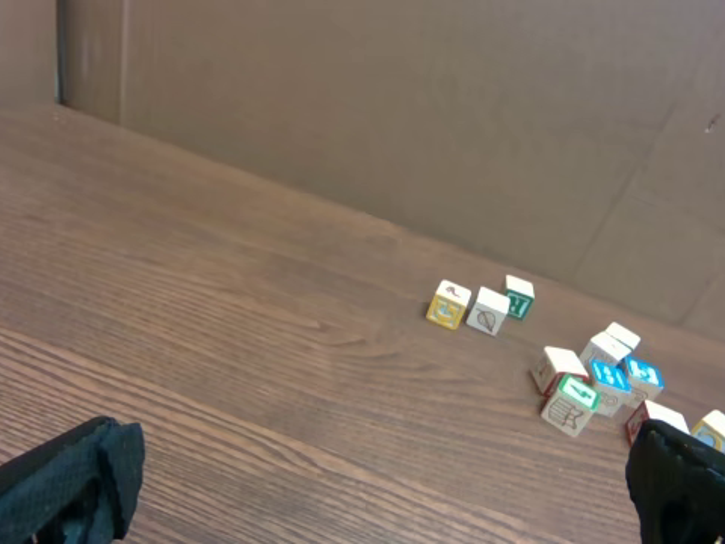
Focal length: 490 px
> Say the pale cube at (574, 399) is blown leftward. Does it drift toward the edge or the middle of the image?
the middle
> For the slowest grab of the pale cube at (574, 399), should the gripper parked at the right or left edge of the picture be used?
left
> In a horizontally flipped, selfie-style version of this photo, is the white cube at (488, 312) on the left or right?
left
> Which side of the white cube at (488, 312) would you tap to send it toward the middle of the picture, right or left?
right
